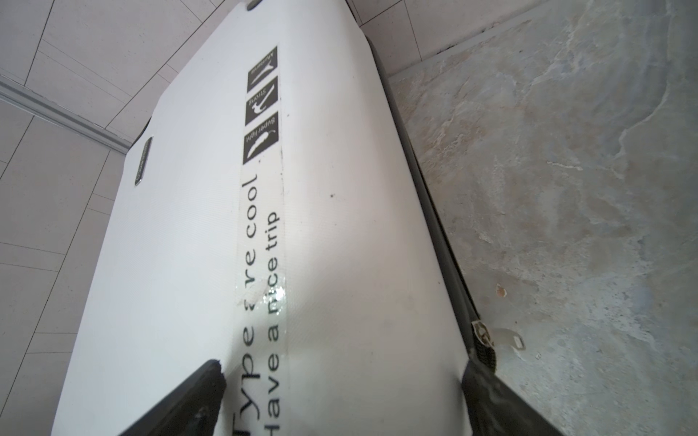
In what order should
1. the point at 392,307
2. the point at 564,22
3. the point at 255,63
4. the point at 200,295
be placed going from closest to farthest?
the point at 392,307 → the point at 200,295 → the point at 255,63 → the point at 564,22

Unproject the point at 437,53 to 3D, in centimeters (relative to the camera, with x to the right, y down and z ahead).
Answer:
(15.3, -25.4, 36.8)

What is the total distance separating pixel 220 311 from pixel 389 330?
76 millimetres

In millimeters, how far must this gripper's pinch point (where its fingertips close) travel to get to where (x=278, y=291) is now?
37

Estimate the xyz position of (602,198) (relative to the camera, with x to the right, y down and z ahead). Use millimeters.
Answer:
(231, -30, 212)

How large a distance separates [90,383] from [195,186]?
6.57 inches

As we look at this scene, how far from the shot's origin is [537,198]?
238 mm

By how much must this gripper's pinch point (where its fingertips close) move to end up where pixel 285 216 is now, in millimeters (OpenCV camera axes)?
(-20, -58, 9)

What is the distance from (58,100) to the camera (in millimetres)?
553

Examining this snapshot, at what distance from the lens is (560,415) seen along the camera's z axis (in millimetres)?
189

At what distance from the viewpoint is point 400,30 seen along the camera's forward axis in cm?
35.8

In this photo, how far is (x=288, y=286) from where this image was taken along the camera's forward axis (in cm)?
9.2

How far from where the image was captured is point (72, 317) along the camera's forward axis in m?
0.58

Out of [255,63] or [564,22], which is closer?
[255,63]

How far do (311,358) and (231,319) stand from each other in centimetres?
4.4

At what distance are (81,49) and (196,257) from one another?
574 millimetres

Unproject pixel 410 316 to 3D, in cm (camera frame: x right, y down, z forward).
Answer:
(2.6, 2.6, 8.5)

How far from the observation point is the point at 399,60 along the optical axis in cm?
39.7

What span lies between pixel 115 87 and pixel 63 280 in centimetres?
43.3

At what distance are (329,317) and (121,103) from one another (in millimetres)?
728

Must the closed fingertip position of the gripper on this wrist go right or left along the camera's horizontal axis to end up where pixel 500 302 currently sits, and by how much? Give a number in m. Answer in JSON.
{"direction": "right", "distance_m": 0.156}

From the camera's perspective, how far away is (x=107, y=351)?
0.18m

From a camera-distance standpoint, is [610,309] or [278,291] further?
[610,309]

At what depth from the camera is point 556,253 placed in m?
0.22

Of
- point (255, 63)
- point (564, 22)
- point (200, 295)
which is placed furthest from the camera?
point (564, 22)

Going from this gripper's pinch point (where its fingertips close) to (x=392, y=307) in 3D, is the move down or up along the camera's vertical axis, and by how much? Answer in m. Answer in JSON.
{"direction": "up", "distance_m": 0.027}

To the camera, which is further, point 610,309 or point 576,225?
point 576,225
